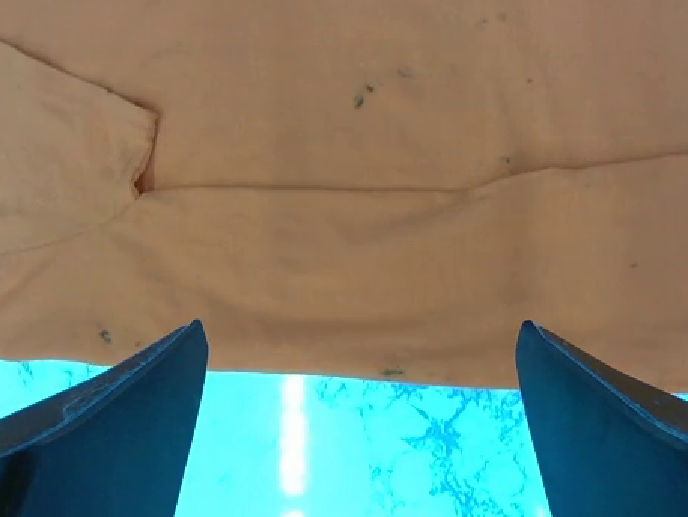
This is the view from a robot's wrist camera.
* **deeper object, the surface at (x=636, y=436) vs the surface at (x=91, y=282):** The surface at (x=91, y=282)
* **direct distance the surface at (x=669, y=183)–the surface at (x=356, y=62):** 190 millimeters
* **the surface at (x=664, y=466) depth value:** 74 millimeters
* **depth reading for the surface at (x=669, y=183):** 310 millimeters
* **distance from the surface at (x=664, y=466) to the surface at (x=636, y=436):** 8 millimeters
